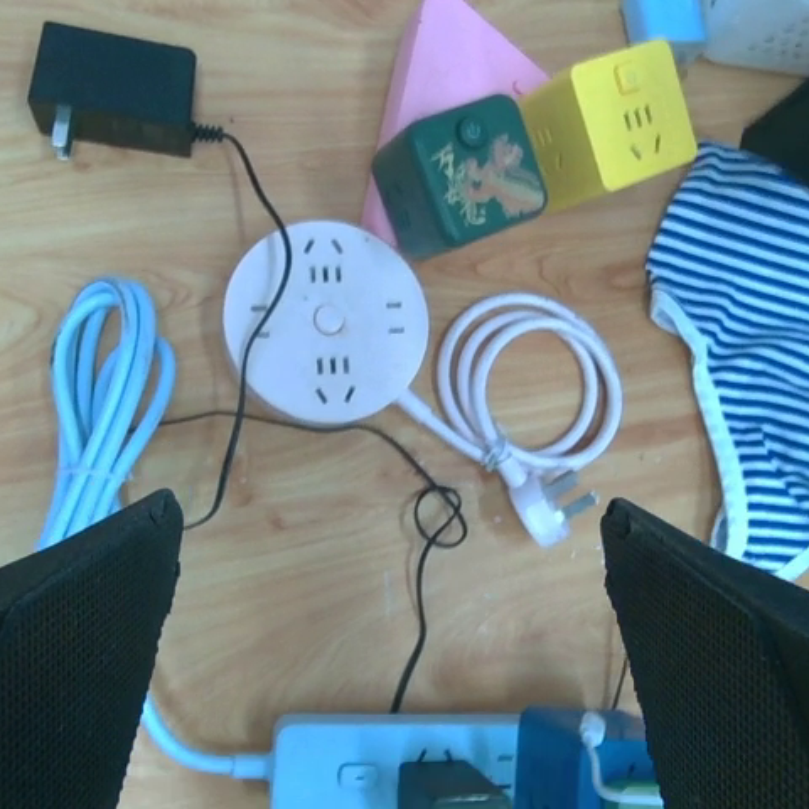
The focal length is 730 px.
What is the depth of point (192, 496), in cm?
35.3
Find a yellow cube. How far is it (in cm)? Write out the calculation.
Position in the image: (607, 117)
Edges: (589, 59), (627, 185)
Apparent size = √((627 − 589)² + (185 − 59)²) = 132 px
Real size ≈ 5.9 cm
Distance from the camera = focal length × real size / apparent size = 730 × 5.9 / 132 = 32.6 cm
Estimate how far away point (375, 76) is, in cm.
40.8
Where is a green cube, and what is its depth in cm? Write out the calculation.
Position in the image: (454, 169)
Edges: (382, 204), (531, 150)
Apparent size = √((531 − 382)² + (204 − 150)²) = 158 px
Real size ≈ 7.2 cm
Distance from the camera = focal length × real size / apparent size = 730 × 7.2 / 158 = 33.3 cm
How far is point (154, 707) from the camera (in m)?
0.32
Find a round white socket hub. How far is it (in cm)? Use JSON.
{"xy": [339, 346], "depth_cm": 35.1}
